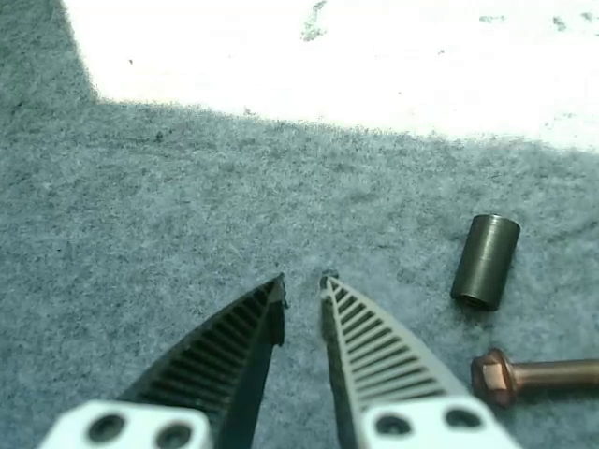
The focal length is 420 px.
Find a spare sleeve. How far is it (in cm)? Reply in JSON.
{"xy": [486, 261], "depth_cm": 15.9}
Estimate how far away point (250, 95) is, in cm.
21.3
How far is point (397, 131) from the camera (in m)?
0.196
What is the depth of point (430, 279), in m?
0.173
